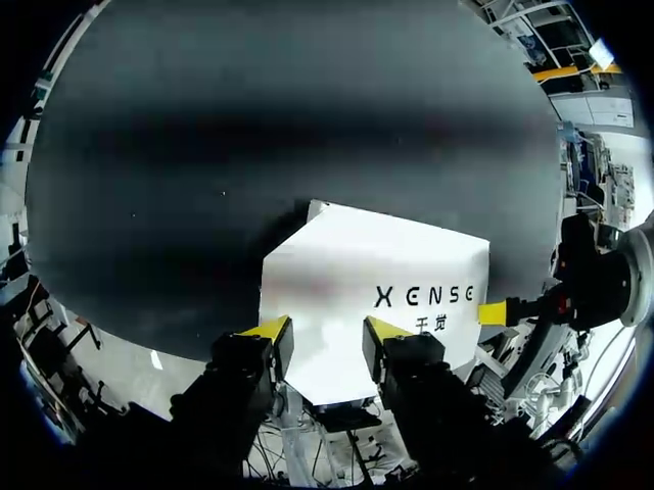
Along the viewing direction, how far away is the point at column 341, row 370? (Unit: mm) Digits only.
143

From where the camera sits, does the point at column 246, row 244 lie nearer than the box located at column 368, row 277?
No.

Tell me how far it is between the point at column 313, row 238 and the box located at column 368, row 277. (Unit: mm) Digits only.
49

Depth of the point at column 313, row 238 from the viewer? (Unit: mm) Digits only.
142

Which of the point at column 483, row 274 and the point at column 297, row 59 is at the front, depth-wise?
point at column 297, row 59

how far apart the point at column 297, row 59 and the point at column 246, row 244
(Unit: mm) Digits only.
181

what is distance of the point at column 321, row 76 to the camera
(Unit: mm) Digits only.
158

